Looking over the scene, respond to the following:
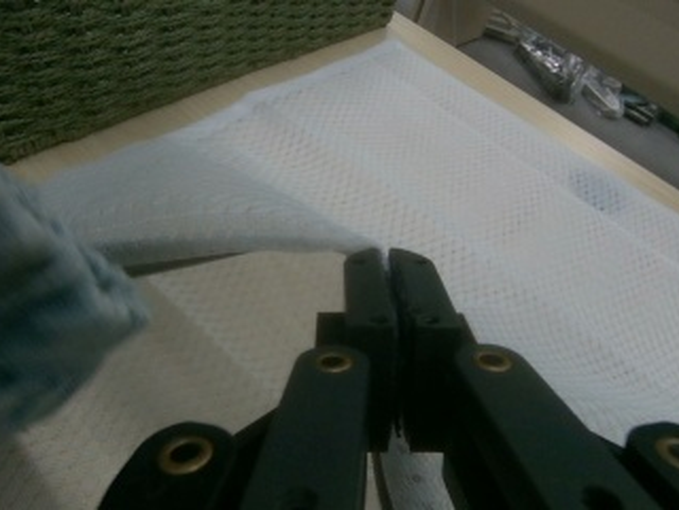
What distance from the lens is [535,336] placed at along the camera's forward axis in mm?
263

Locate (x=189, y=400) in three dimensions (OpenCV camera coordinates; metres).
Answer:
(-0.063, 0.062, 0.196)

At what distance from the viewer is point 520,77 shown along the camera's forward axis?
6.405ft

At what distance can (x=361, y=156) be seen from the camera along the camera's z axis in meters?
0.326

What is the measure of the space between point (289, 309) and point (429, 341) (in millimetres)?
162

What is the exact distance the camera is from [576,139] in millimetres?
420

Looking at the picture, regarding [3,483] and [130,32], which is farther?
[130,32]

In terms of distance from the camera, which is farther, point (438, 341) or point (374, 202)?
point (374, 202)

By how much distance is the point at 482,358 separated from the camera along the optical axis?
0.234 ft

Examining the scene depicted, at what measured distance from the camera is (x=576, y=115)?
193.8cm

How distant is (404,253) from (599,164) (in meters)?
0.358

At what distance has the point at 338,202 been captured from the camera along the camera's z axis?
0.956 feet

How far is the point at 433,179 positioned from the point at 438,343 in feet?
0.874

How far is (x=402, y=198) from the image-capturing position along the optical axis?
1.014 feet

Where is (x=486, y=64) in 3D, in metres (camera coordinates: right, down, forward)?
(0.621, -0.800, 1.932)

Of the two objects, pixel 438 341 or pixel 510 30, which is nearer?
pixel 438 341

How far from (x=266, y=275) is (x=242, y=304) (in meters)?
0.022

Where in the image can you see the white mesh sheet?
[548,200]
